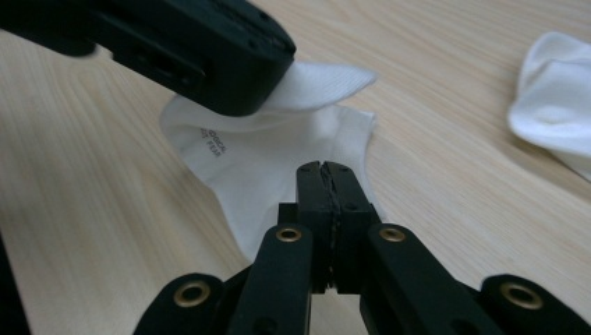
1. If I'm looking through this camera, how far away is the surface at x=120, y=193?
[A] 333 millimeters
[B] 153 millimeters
[B]
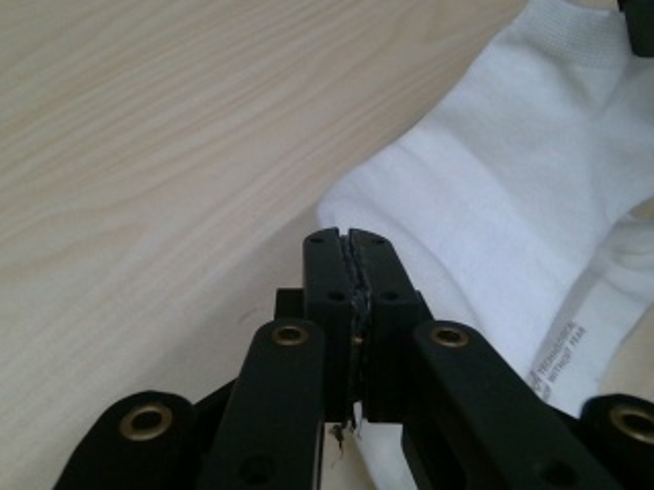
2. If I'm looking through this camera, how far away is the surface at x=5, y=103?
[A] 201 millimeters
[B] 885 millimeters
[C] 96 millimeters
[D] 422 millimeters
[A]
